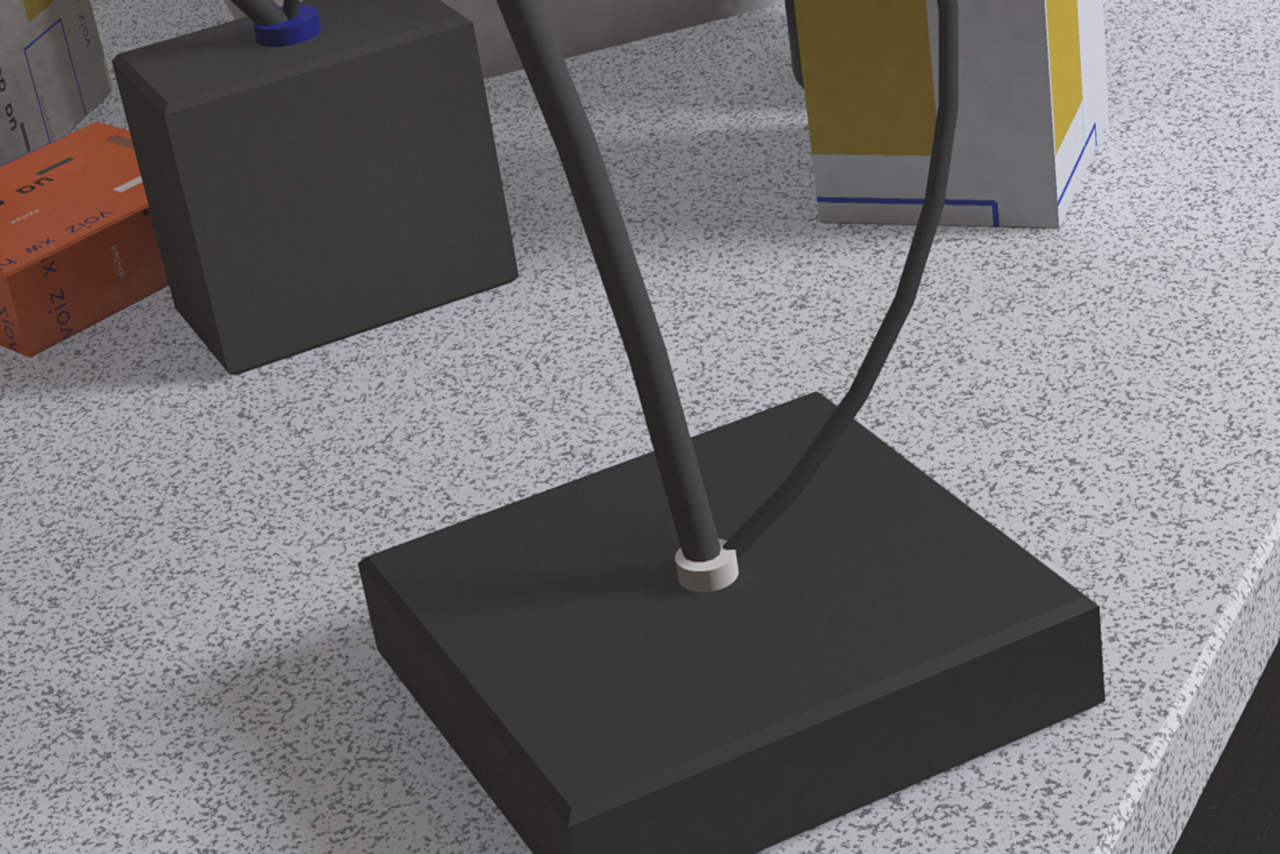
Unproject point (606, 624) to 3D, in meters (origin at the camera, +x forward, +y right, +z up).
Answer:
(0.501, -0.007, -0.039)

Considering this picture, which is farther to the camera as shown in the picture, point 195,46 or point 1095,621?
point 195,46

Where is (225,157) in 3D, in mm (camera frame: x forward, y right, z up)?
(651, -107, 69)

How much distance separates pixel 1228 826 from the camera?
5.004ft

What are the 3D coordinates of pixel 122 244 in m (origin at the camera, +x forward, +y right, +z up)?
(0.719, -0.147, 0.052)

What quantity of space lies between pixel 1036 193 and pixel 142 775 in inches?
11.64

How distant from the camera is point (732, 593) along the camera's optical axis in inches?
19.86

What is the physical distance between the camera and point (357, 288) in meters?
0.683

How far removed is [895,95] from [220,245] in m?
0.184

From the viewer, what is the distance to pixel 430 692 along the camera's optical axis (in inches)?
20.29

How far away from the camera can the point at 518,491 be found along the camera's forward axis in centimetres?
60.4

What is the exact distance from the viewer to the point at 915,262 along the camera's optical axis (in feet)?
1.664

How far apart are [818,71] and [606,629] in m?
0.238

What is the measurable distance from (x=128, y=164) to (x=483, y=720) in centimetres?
32.4

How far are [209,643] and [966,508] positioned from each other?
0.172m

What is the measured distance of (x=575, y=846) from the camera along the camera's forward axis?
45.2 cm

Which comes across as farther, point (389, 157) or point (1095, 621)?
point (389, 157)

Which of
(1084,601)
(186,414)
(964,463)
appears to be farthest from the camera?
(186,414)

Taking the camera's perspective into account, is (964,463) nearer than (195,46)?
Yes

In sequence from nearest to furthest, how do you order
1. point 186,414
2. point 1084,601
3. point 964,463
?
1. point 1084,601
2. point 964,463
3. point 186,414

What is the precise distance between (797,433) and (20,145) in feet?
1.210

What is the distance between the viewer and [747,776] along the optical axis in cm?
46.4

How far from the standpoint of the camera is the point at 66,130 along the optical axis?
2.796ft
